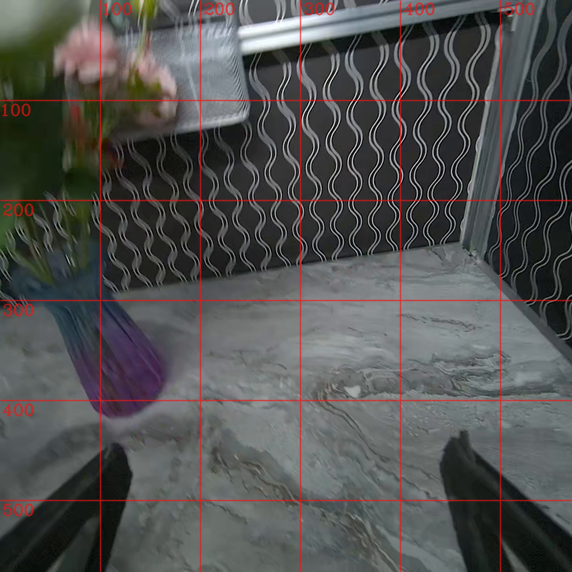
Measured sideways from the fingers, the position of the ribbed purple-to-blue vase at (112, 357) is 216 mm left.
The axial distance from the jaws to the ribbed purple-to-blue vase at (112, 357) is 261 mm.
